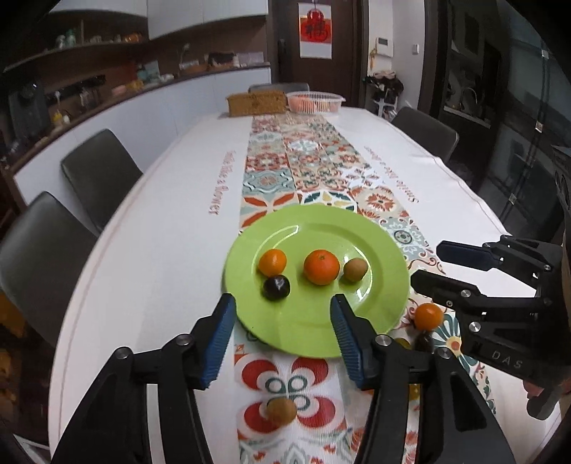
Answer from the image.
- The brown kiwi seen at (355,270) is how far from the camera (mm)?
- Close to 234 mm.
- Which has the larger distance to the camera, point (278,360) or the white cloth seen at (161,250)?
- That would be the white cloth seen at (161,250).
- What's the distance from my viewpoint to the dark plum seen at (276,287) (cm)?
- Maybe 22.3 cm.
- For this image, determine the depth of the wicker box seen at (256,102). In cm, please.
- It's about 79.7 cm away.
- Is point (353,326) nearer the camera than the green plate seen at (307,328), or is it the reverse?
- Point (353,326) is closest.
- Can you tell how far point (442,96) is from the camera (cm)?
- Depth: 116.0 cm.
